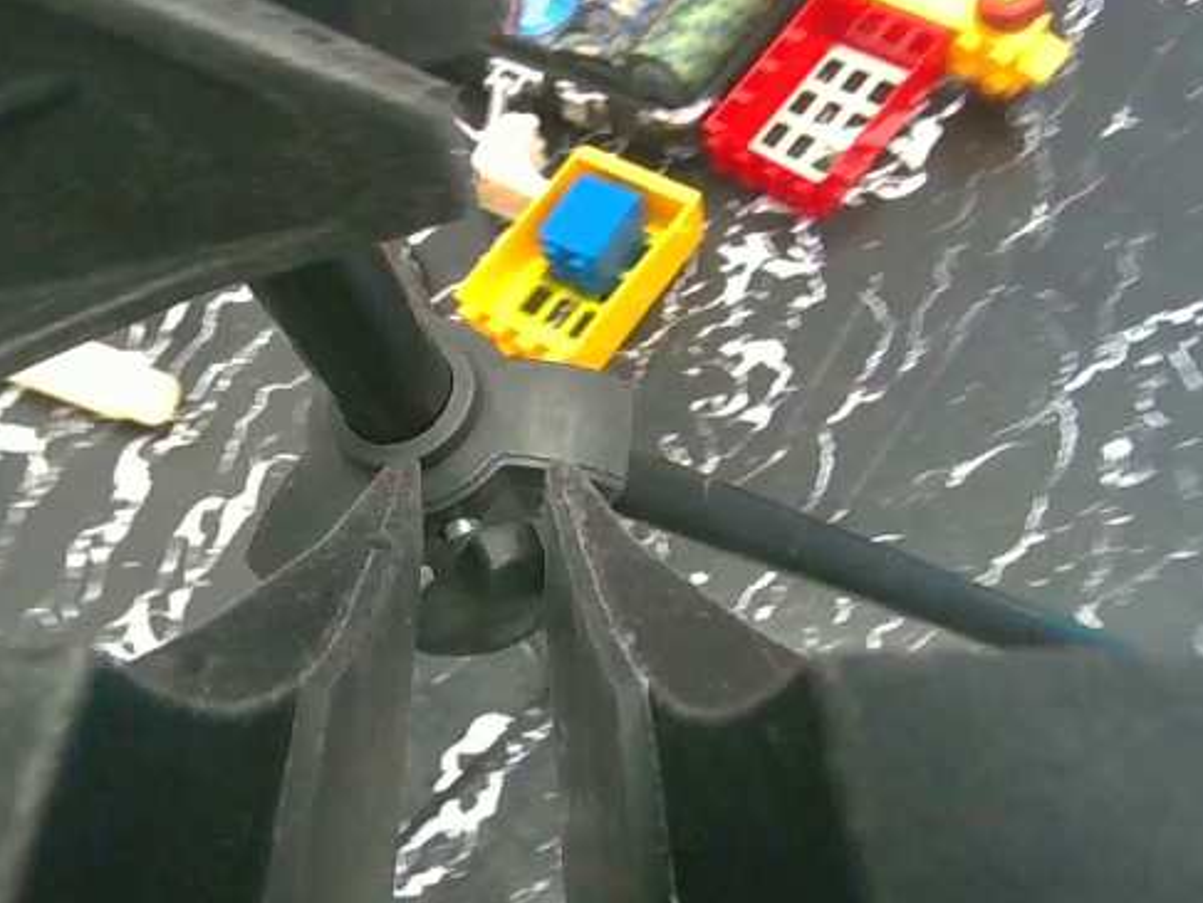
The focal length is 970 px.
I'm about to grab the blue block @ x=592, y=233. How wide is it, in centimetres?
The blue block @ x=592, y=233 is approximately 4.3cm in width.

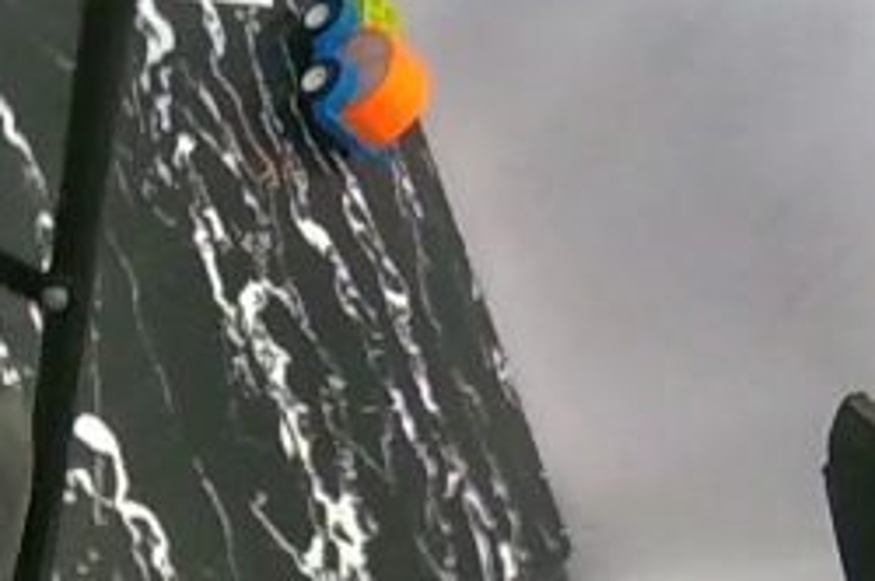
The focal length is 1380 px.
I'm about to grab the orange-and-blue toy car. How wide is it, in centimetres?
The orange-and-blue toy car is approximately 6.7cm in width.

